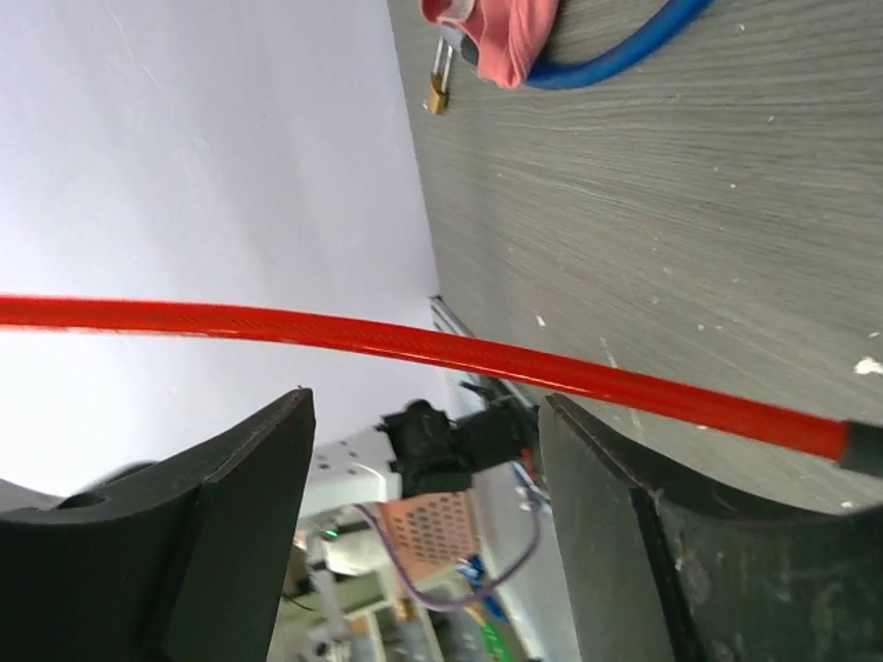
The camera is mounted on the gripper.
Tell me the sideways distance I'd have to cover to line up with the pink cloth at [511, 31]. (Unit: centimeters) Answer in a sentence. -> Measured left/right from the fingertips, the pink cloth at [511, 31] sits 4.6 cm to the right.
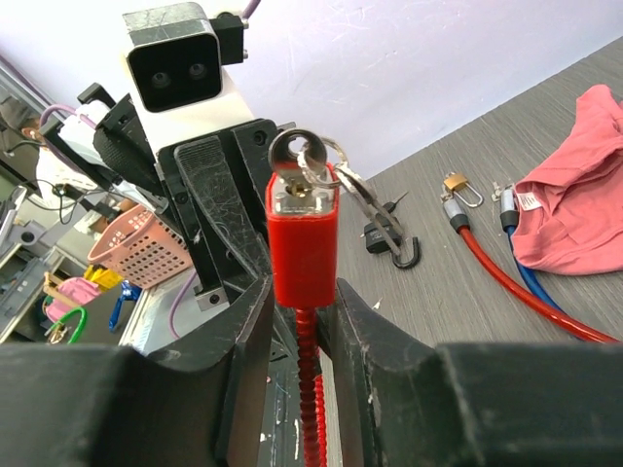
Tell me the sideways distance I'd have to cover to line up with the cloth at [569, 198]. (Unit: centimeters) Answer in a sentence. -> Measured left/right from the fingertips, the cloth at [569, 198] sits 32.0 cm to the right.
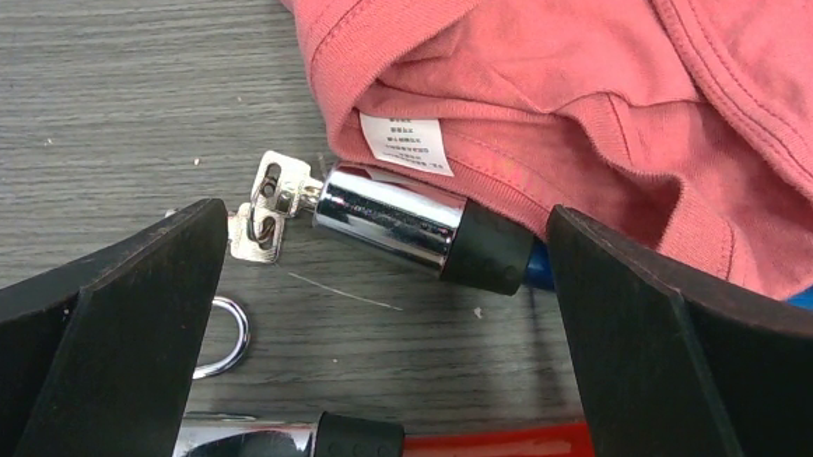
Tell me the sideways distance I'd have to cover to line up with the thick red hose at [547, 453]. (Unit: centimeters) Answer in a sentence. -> Measured left/right from the fingertips, the thick red hose at [547, 453] sits 4.1 cm to the right.
